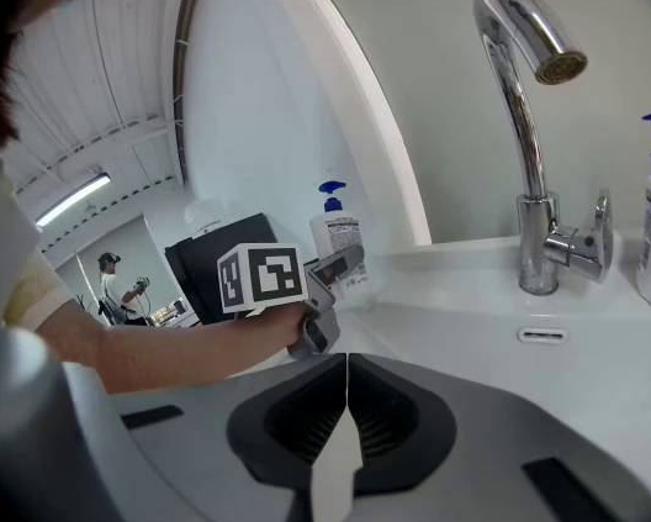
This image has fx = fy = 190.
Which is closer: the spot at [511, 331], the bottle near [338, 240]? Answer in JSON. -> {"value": "spot at [511, 331]"}
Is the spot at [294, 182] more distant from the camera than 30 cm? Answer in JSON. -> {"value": true}
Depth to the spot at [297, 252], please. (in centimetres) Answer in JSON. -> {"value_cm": 20.0}
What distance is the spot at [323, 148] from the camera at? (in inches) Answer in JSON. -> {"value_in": 14.3}
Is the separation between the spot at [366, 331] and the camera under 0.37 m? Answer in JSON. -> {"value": true}
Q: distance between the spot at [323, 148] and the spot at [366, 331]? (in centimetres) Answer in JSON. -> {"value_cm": 36.4}
